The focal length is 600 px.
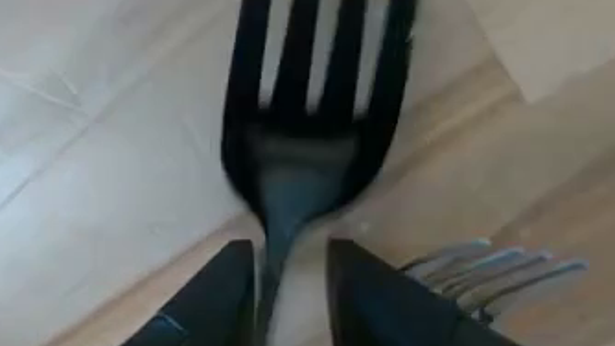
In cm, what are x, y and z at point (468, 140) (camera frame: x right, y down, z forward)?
(2.5, -0.5, 9.9)

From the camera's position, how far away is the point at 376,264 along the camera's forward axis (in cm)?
9.5

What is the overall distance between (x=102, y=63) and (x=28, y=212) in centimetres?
3.3

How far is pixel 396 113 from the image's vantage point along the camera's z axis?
95 mm

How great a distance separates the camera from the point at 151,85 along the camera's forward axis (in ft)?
0.301

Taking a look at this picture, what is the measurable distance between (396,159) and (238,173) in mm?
26

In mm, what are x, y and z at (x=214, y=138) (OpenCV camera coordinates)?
(-15, -6, 97)

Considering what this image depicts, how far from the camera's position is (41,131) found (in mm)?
95

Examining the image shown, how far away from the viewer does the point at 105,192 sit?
0.101 m

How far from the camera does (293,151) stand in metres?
0.096

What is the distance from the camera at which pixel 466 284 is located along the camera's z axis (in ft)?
0.372

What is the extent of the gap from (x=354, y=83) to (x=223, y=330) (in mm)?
42

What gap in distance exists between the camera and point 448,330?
72mm

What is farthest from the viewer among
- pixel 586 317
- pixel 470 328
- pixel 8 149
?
pixel 586 317

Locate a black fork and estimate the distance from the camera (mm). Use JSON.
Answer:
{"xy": [306, 172], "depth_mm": 97}

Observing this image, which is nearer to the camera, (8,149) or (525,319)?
(8,149)

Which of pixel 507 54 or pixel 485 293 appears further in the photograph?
pixel 485 293

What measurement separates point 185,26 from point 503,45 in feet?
0.154
